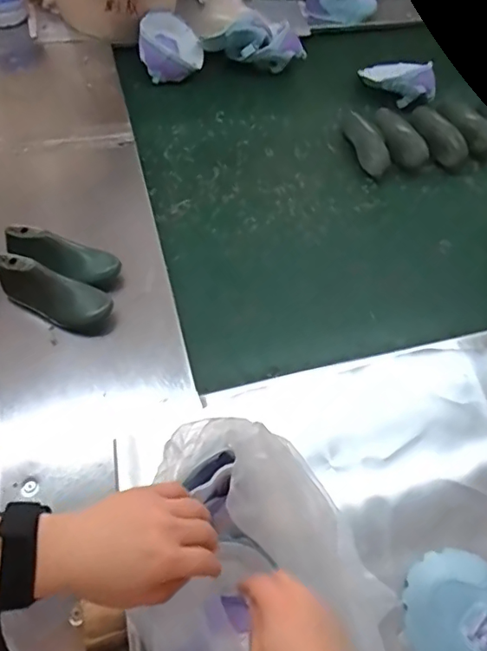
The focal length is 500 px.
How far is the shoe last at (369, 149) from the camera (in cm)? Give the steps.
Endpoints: (348, 110), (383, 174)
Actual size ≈ 13.4 cm
Size in pixels = √((383 − 348)² + (174 − 110)²) = 73 px
Distance = focal length × actual size / size in pixels = 500 × 13.4 / 73 = 91.8 cm
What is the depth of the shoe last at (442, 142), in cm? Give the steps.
Endpoints: (417, 106), (461, 164)
Actual size ≈ 13.5 cm
Size in pixels = √((461 − 417)² + (164 − 106)²) = 73 px
Distance = focal length × actual size / size in pixels = 500 × 13.5 / 73 = 92.5 cm
